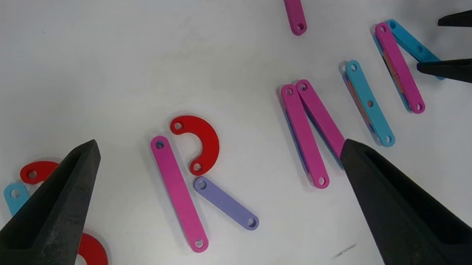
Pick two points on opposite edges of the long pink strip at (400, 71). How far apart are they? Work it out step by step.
Actual size ≈ 12.8 cm
Endpoints: (378, 23), (419, 113)
Size in pixels = √((419 - 378)² + (113 - 23)²) = 99 px
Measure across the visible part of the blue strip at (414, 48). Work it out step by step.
Actual size ≈ 7.5 cm
Endpoints: (388, 25), (430, 62)
Size in pixels = √((430 - 388)² + (62 - 25)²) = 56 px
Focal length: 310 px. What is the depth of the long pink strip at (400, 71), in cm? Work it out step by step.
Distance = focal length × actual size / size in pixels = 310 × 12.8 / 99 = 40.1 cm
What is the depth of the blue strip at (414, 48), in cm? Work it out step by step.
Distance = focal length × actual size / size in pixels = 310 × 7.5 / 56 = 41.5 cm
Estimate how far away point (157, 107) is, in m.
0.346
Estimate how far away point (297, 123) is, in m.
0.365
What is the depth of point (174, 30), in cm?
35.8
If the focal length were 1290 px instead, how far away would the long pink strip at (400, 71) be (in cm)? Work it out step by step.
Distance = focal length × actual size / size in pixels = 1290 × 12.8 / 99 = 166.8 cm
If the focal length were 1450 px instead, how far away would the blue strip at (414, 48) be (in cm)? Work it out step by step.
Distance = focal length × actual size / size in pixels = 1450 × 7.5 / 56 = 194.2 cm
